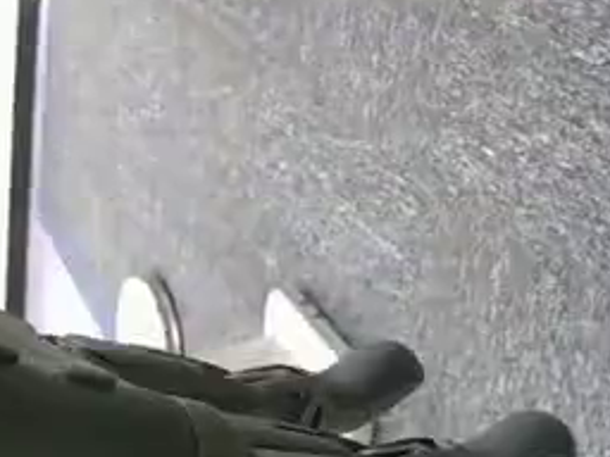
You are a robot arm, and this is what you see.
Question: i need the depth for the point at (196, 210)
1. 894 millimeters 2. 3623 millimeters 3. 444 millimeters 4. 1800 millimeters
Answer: 4

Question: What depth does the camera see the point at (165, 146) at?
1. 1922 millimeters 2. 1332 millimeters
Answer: 1

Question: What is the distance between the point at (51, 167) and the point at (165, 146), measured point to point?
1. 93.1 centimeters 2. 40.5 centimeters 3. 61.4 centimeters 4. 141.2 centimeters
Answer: 1

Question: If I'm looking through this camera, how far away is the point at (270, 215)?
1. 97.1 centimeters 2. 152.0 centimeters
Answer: 2

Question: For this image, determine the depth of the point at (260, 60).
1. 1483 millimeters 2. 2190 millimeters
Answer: 1

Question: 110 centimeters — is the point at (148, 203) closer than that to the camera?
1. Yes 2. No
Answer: 2

